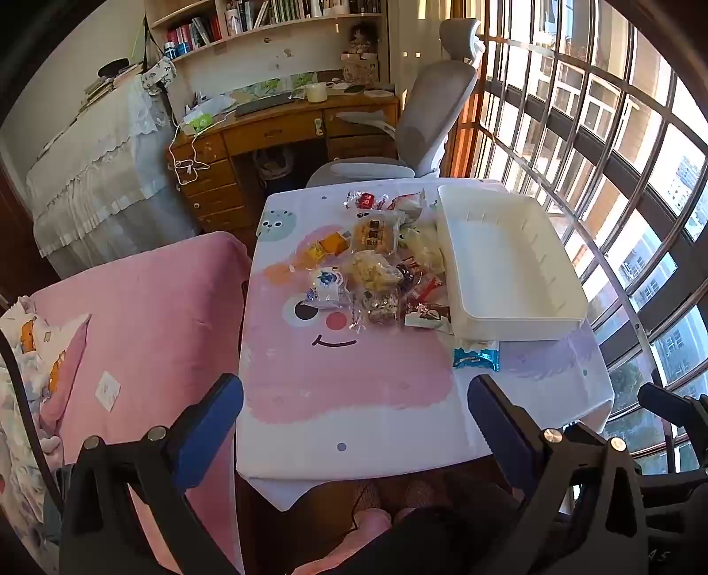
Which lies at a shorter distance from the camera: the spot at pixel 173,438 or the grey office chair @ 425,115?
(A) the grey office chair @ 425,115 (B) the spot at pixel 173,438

(B) the spot at pixel 173,438

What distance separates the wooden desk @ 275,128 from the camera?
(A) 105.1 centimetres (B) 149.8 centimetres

(A) 105.1 centimetres

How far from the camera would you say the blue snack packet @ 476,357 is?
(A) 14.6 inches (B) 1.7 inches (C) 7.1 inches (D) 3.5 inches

(A) 14.6 inches

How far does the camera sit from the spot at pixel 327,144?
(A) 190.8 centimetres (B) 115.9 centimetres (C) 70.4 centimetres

(B) 115.9 centimetres

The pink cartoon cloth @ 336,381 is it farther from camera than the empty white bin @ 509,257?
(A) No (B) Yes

(A) No

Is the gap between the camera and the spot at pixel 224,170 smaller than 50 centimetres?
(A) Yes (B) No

(B) No

